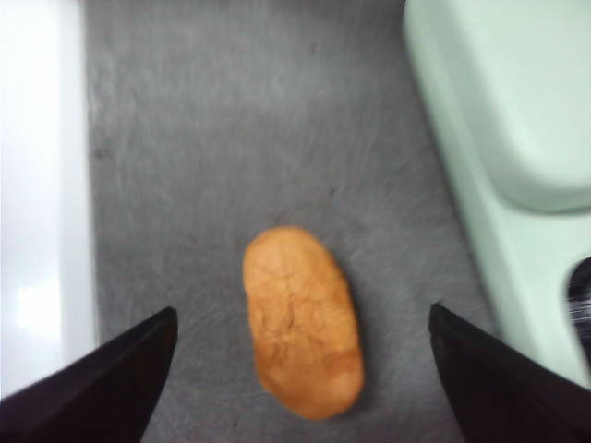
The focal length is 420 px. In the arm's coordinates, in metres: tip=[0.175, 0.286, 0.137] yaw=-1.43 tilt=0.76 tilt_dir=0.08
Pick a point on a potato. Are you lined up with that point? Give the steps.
Potato: at (301, 342)
Spot straight below the gripper: (293, 343)
Gap right in the picture ≈ 0.004 m
Gap up in the picture ≈ 0.000 m
Picture right, in the arm's axes = (cos(yaw), sin(yaw)) = (cos(-1.43), sin(-1.43)) = (0.140, -0.990)
Picture up, in the arm's axes = (-sin(yaw), cos(yaw)) = (0.990, 0.140)
Move = gap right × picture right + gap up × picture up = 0.004 × (0.140, -0.990) + 0.000 × (0.990, 0.140) = (0.001, -0.004) m
Target = tip + move = (0.175, 0.286) + (0.001, -0.004) = (0.176, 0.282) m
Length of the move = √(0.001² + (-0.004)²) = 0.004 m
Lined up (within 0.02 m)? 0.004 < 0.02, so yes
